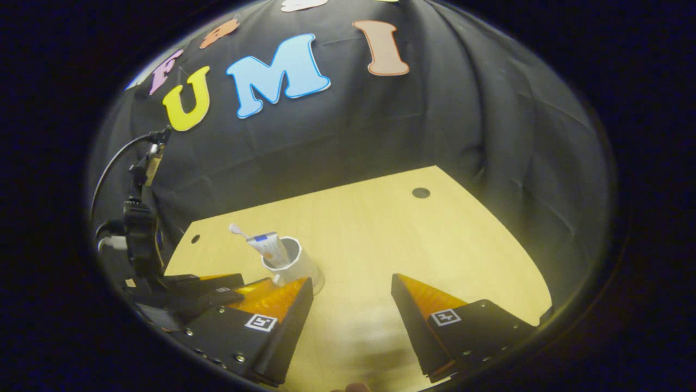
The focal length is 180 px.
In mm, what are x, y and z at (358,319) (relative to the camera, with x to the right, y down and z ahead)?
(16, 234, 238)

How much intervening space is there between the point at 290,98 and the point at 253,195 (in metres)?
0.466

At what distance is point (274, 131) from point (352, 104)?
28.5cm

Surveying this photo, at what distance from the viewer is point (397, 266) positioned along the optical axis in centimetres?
32.0

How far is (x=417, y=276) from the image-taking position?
289 mm

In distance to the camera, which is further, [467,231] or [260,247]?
[467,231]

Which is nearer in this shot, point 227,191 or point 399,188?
point 399,188

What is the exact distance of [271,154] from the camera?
1.894ft

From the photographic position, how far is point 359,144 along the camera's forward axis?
1.894ft

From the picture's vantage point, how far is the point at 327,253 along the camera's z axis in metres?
0.383

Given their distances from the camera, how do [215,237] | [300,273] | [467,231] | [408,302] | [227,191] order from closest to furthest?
1. [408,302]
2. [300,273]
3. [467,231]
4. [215,237]
5. [227,191]

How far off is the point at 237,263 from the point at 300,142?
47.9 centimetres

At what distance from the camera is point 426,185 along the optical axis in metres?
0.519

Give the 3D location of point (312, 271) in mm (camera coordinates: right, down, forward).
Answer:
(-66, 146, 291)

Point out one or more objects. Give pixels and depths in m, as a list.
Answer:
- desktop [408,239]: 0.369 m
- cup [294,265]: 0.245 m

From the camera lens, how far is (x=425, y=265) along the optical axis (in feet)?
0.994

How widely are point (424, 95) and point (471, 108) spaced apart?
0.186 metres

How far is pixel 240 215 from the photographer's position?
1.914ft
